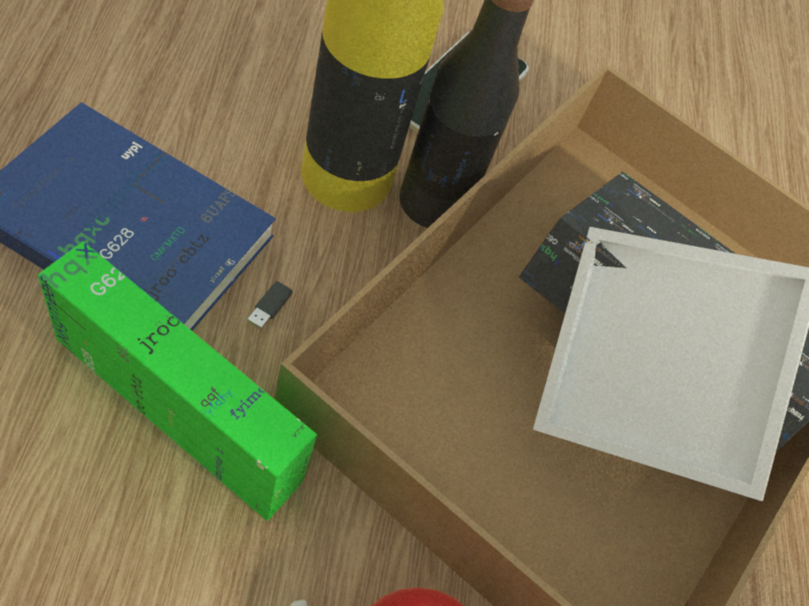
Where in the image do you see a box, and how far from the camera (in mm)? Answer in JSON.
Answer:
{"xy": [177, 380], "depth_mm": 516}

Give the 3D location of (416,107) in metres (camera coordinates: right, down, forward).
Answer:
(0.011, -0.172, 0.771)

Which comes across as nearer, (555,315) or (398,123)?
(398,123)

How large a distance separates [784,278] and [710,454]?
0.117 metres

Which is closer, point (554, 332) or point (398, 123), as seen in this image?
point (398, 123)

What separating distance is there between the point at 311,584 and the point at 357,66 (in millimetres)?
335

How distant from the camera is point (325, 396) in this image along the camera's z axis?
541 millimetres

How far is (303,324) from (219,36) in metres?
0.298

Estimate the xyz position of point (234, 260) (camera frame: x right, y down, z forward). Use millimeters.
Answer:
(-123, -31, 637)

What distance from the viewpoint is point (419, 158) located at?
0.667 m

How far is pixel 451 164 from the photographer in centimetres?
64.8

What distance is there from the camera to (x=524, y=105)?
810mm

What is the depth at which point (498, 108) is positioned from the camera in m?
0.602

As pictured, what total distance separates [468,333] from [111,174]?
29.2 centimetres

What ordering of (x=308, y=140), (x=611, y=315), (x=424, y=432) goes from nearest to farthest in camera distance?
(x=611, y=315) → (x=424, y=432) → (x=308, y=140)

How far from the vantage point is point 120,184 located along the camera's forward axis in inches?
25.65

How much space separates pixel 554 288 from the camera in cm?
61.3

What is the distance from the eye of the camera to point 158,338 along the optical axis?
52.7cm
